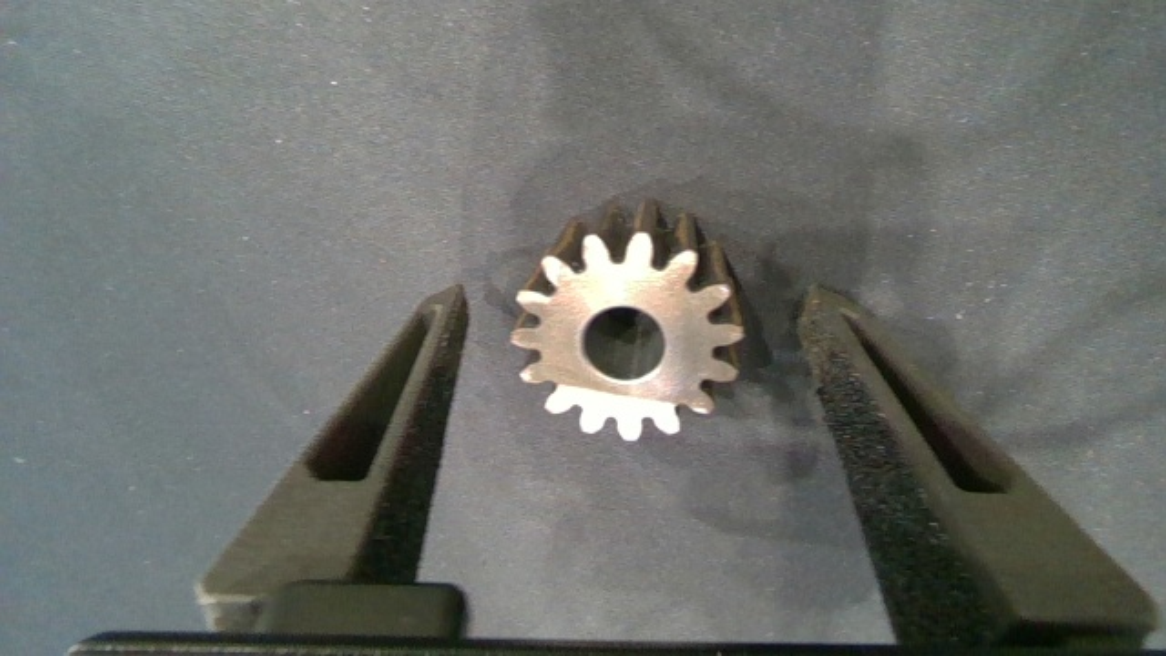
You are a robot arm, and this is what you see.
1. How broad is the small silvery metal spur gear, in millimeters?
37 mm or so.
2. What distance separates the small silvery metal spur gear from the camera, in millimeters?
The depth is 114 mm.
